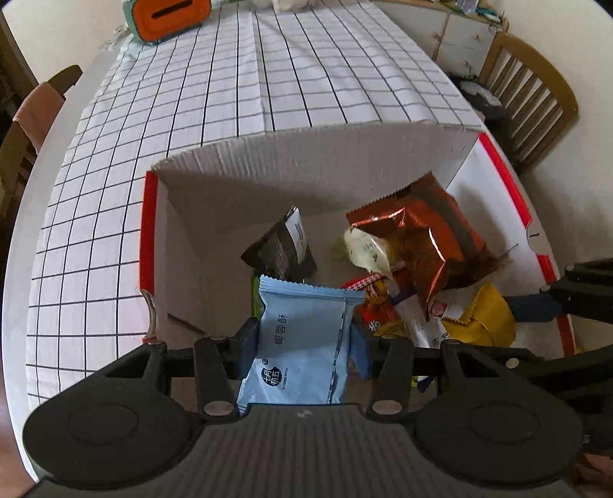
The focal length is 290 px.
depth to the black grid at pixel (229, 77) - 39 cm
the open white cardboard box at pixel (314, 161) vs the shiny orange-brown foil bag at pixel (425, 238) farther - the open white cardboard box
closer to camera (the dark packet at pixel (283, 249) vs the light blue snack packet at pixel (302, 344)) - the light blue snack packet
